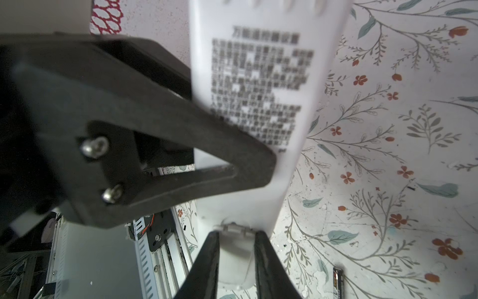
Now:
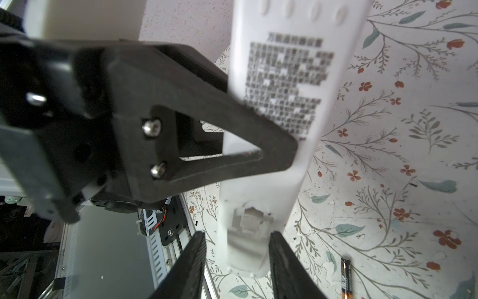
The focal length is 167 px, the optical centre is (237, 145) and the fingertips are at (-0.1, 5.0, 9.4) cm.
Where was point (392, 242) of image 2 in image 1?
[388, 251]
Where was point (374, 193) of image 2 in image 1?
[369, 197]
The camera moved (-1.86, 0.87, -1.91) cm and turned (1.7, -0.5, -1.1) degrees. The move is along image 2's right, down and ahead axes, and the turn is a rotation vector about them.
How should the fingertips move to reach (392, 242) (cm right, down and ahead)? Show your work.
Match in image 1: (388, 251)
Lens distortion: small
With the camera's turn undone = (388, 251) rotated by (-1.7, 0.5, 1.1) degrees = (392, 262)
Shift in y = 262 - 242 = 20 px
Pixels from centre = 262 - 145 = 117 px
Depth = (focal length * move down - pixels from centre * move ahead) / shift = (167 * 0.87 - 117 * (-1.91)) / 20 = (145.29 - (-223.47)) / 20 = 368.76 / 20 = 18.4 cm
Right of the camera ≈ 17.1 cm
Down from the camera ≈ 10.0 cm
From the fingertips = (right, down, depth) - fingertips = (17.1, 10.0, 18.4) - (-0.1, 5.0, 9.4) = (17.2, 5.0, 9.0) cm
Would closing now pinch that exact spot? no
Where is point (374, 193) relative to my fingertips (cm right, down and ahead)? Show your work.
Match in image 1: (369, 197)
Lens distortion: small
With the camera's turn undone = (369, 197) rotated by (-1.7, 0.5, 1.1) degrees = (372, 205)
Shift in y = 205 - 193 = 12 px
Pixels from centre = 205 - 145 = 60 px
Depth = (focal length * move down - pixels from centre * move ahead) / shift = (167 * 0.87 - 60 * (-1.91)) / 12 = (145.29 - (-114.6)) / 12 = 259.89 / 12 = 21.7 cm
Right of the camera ≈ 17.8 cm
Down from the camera ≈ 5.9 cm
From the fingertips = (right, down, depth) - fingertips = (17.8, 5.9, 21.7) - (-0.1, 5.0, 9.4) = (17.9, 0.9, 12.3) cm
Would closing now pinch that exact spot? no
